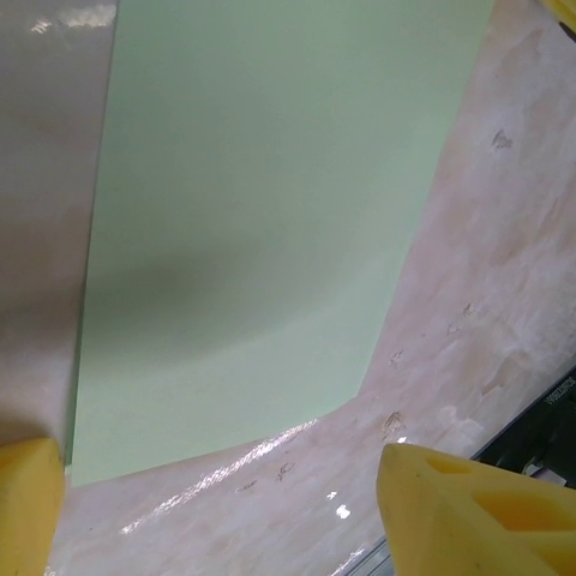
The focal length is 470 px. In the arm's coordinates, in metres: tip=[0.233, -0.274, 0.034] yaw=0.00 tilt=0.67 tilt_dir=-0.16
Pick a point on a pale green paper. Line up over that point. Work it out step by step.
Pale green paper: at (275, 132)
Spot straight below the gripper: (163, 401)
Gap right in the picture ≈ 0.029 m
Gap up in the picture ≈ 0.056 m
Picture right, in the arm's axes = (cos(yaw), sin(yaw)) = (cos(0.00), sin(0.00)) = (1.000, 0.000)
Picture up, in the arm's axes = (-sin(yaw), cos(yaw)) = (0.000, 1.000)
Move = gap right × picture right + gap up × picture up = 0.029 × (1.000, 0.000) + 0.056 × (0.000, 1.000) = (0.029, 0.056) m
New position = tip + move = (0.233, -0.274) + (0.029, 0.056) = (0.262, -0.218) m
Distance to move = √(0.029² + 0.056²) = 0.063 m
Lined up already (within 0.02 m)? 0.063 ≥ 0.02, so no
